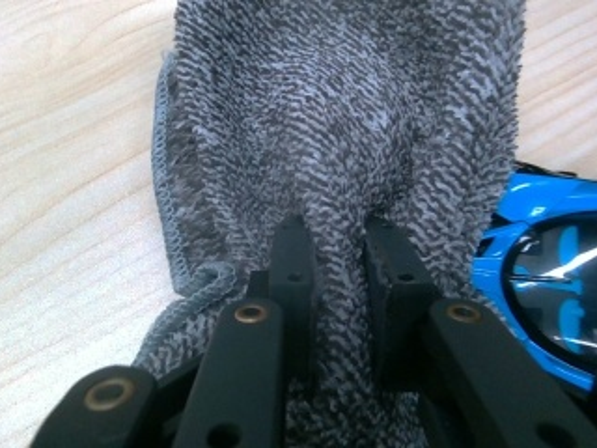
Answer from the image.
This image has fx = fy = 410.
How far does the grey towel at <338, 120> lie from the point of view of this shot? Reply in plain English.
About 3.8 inches.
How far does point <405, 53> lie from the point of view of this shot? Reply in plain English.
About 4.0 inches.
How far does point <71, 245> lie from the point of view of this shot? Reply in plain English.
About 5.1 inches.
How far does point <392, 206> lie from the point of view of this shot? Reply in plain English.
About 3.7 inches.
